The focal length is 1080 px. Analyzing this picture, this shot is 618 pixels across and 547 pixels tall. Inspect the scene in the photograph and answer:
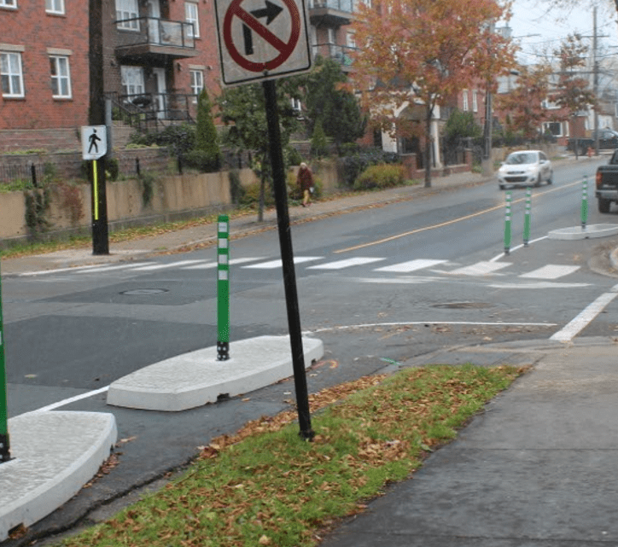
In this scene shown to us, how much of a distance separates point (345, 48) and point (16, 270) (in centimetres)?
3582

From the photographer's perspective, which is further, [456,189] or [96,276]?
[456,189]

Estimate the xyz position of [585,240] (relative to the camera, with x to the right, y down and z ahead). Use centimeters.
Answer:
(629, -76, 2483)

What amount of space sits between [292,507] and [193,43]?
39.5m

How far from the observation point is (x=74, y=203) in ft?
97.0

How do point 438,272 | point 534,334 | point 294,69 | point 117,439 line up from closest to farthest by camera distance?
1. point 294,69
2. point 117,439
3. point 534,334
4. point 438,272

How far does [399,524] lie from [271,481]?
2.98 feet

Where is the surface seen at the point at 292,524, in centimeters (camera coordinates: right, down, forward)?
(-8, 124, 534)

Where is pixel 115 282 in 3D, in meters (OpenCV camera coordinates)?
(-3.37, 0.16, 18.65)

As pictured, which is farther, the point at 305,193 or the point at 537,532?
the point at 305,193

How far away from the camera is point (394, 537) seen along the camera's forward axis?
17.1 feet

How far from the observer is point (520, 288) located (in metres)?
16.8

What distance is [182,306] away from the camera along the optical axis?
15086 millimetres

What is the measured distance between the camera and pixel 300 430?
678 centimetres

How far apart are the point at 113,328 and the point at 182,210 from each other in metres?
22.0

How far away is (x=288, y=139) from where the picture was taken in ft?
109

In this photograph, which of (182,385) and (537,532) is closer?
(537,532)

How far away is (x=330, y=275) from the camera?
19218 mm

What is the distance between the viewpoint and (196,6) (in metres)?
45.5

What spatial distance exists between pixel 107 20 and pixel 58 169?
11.6 m

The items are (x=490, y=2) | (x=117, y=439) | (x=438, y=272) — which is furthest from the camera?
(x=490, y=2)

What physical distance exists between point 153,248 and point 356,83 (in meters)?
23.5

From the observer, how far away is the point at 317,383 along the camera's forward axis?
9.68 meters
